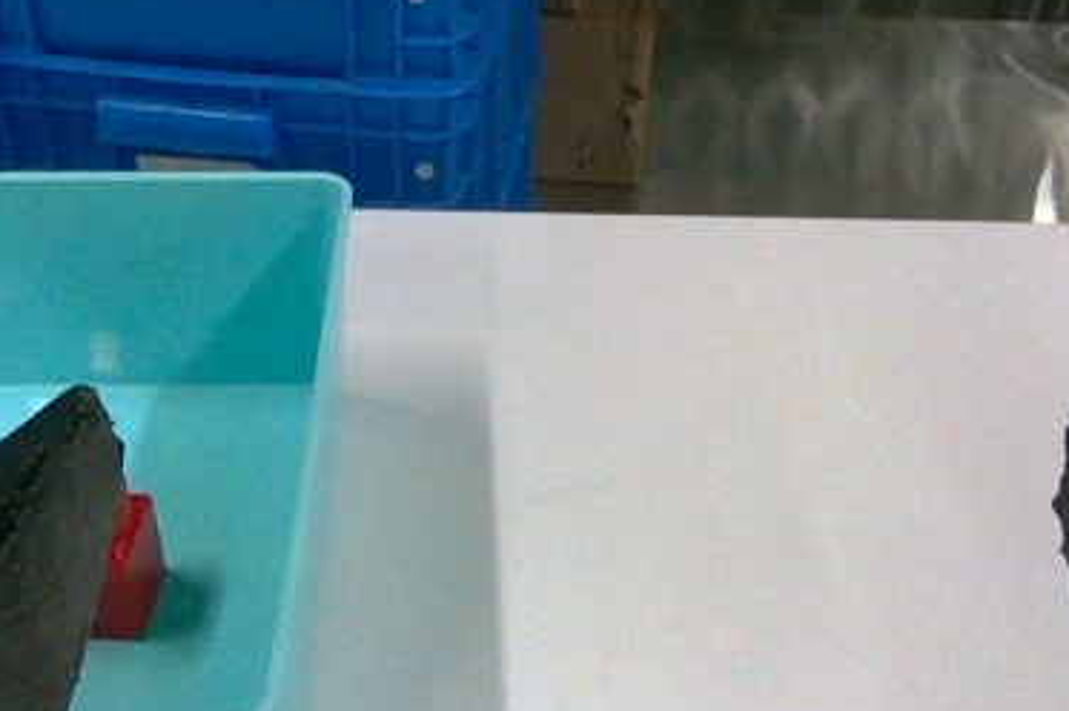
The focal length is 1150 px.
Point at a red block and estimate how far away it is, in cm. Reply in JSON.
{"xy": [133, 566], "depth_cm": 36.0}
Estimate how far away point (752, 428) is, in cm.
46.9
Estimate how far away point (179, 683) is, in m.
0.360
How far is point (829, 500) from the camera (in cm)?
43.5
